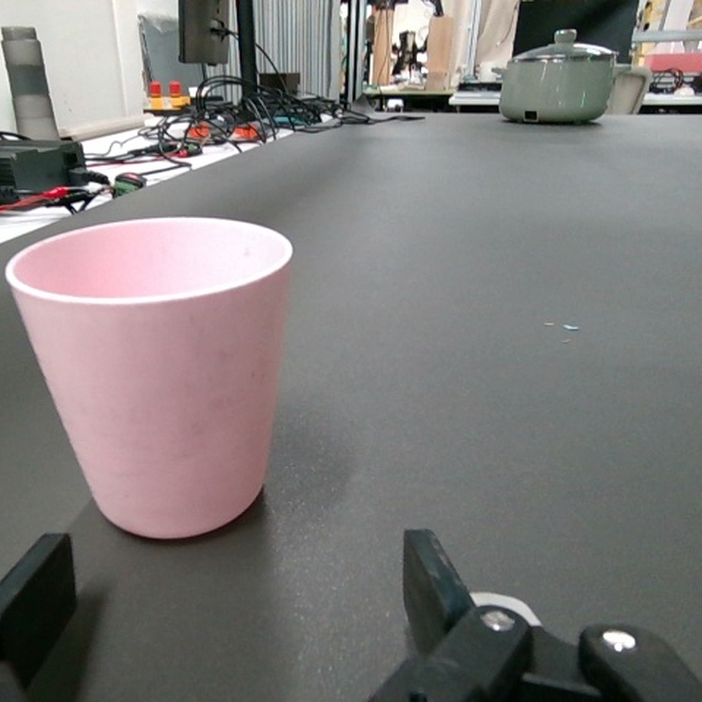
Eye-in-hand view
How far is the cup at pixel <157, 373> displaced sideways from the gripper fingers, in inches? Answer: I'd say 0.7 inches left.
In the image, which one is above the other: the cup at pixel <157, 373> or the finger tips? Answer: In the image, the cup at pixel <157, 373> is above the finger tips.
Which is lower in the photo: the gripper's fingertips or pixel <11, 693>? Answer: In the photo, pixel <11, 693> appears lower than the gripper's fingertips.
